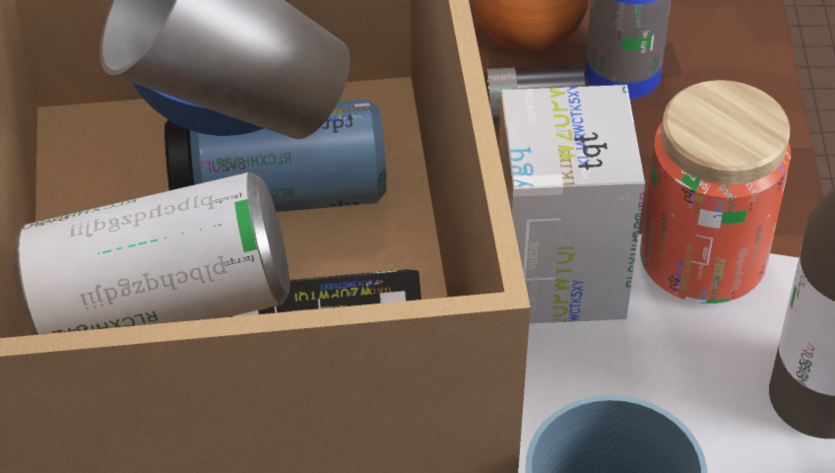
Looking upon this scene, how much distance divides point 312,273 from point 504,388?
0.276 m

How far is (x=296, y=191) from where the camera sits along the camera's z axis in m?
1.122

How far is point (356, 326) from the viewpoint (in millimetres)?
828

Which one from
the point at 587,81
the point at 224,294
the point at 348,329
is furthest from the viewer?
the point at 587,81

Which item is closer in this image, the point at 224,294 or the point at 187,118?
the point at 224,294

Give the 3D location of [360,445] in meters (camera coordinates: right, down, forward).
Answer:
(-0.027, 0.098, 0.896)

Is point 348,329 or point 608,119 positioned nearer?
point 348,329

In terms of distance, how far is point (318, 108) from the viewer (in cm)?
101.9

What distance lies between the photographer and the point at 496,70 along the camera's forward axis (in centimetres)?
120.1

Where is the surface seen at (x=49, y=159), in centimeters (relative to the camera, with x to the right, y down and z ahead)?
(-22.9, -4.8, 118.8)

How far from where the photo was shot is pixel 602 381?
1.079m

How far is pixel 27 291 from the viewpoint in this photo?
89.8 cm

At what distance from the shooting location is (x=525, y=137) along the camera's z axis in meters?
1.041

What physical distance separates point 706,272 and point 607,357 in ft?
0.245

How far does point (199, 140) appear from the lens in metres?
1.113

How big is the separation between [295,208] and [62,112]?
0.599ft

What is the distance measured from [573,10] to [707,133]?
0.206 m
